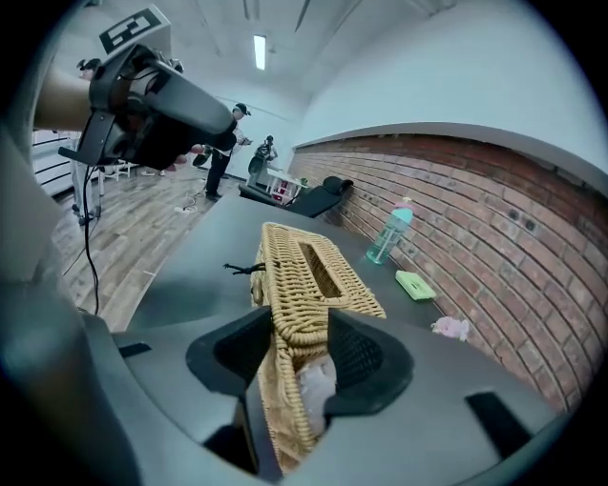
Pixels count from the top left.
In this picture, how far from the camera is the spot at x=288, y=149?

389.0 centimeters.

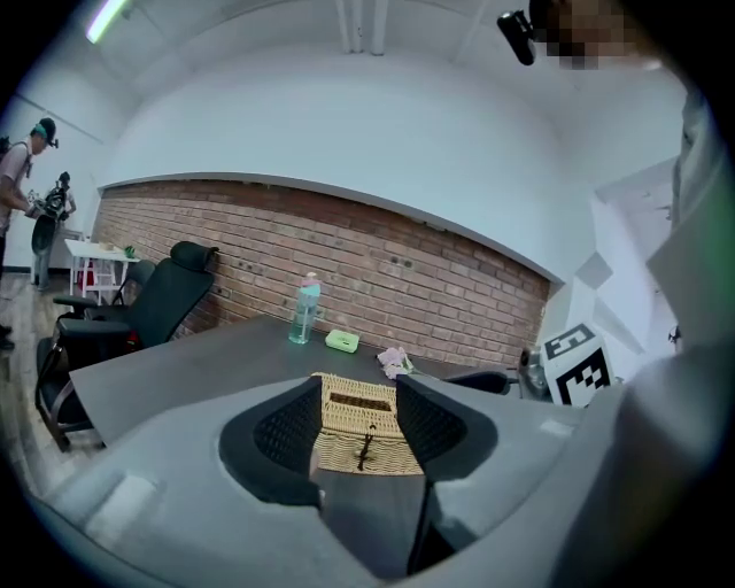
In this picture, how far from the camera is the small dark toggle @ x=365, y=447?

17.9 centimeters.

